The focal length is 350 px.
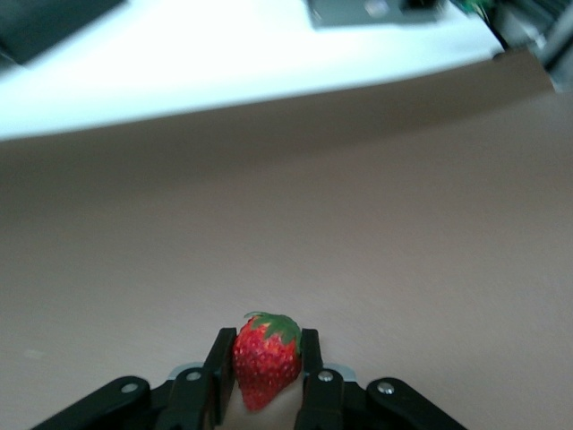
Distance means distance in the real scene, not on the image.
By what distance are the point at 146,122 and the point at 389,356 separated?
8.20 inches

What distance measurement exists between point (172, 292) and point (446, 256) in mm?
153

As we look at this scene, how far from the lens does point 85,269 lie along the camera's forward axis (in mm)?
185

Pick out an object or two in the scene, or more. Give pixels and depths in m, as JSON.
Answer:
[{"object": "strawberry", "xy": [266, 361], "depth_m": 0.140}]

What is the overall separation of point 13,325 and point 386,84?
0.28 m

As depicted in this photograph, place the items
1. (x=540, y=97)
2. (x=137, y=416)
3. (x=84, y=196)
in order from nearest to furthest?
(x=137, y=416) < (x=84, y=196) < (x=540, y=97)

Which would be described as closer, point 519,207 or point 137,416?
point 137,416

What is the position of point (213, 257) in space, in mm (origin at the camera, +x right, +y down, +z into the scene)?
(-42, 21, 191)

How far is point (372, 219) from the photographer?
0.675 feet

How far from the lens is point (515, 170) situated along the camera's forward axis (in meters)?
0.23

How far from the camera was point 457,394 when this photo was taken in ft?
0.54

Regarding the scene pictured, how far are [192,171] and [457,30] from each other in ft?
0.87

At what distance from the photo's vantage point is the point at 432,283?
18.9cm

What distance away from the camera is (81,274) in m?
0.18

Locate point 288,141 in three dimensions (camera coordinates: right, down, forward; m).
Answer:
(0.000, -0.051, 0.229)

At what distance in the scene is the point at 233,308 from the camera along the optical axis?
0.586 feet

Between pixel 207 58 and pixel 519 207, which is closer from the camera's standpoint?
pixel 519 207

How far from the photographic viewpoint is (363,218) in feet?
0.68
